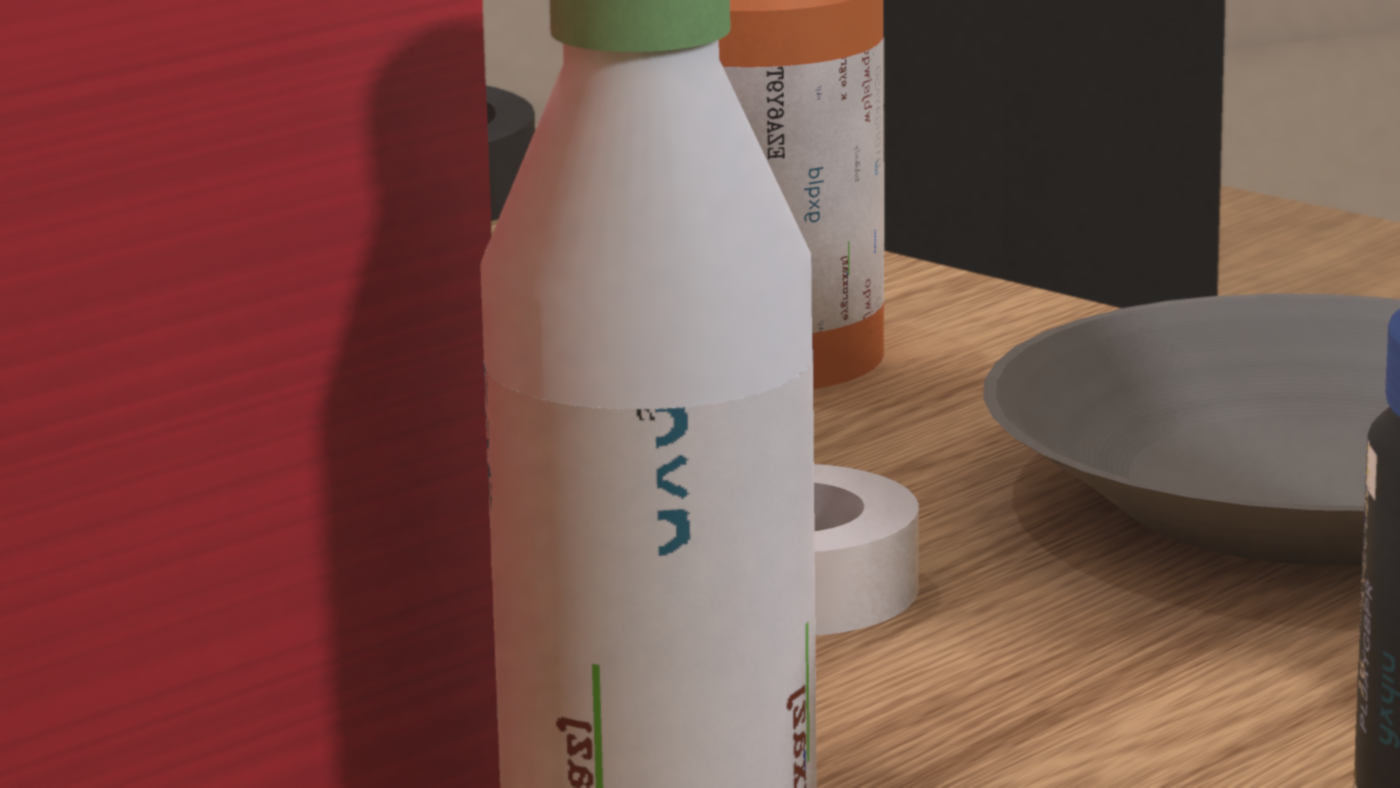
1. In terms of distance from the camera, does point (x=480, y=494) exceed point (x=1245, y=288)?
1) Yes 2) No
2) No
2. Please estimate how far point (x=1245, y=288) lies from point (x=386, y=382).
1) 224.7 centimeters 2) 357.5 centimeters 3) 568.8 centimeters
1) 224.7 centimeters
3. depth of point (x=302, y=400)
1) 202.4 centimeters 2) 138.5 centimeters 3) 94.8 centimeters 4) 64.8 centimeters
4) 64.8 centimeters
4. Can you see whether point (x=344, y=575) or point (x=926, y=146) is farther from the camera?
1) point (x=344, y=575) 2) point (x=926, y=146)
2) point (x=926, y=146)
